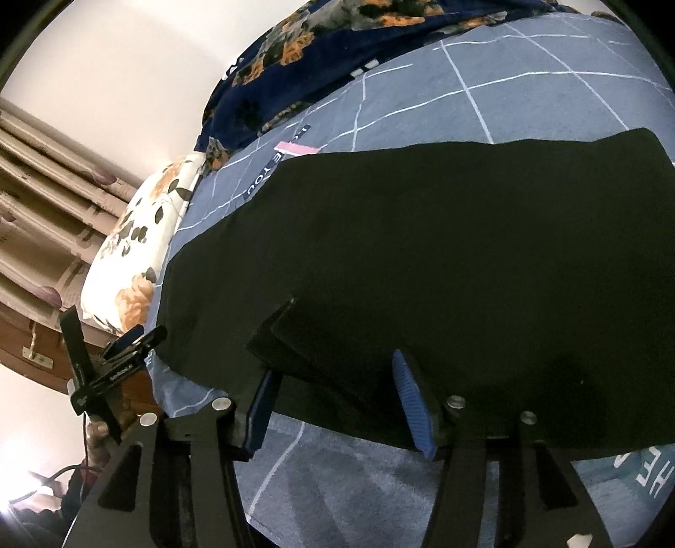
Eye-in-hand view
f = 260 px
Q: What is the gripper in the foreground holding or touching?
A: It seems to be touching a raised fold of the black cloth, between its open jaws.
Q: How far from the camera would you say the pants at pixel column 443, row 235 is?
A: Around 13.3 centimeters
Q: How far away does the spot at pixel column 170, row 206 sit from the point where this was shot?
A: Around 59.1 centimeters
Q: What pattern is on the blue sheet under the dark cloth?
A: A grid of white lines
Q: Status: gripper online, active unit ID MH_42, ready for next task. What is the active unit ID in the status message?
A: The active unit ID is MH_42.
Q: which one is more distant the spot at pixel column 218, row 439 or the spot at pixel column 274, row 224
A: The spot at pixel column 274, row 224
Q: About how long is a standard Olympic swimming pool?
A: An Olympic swimming pool is 50 metres long.
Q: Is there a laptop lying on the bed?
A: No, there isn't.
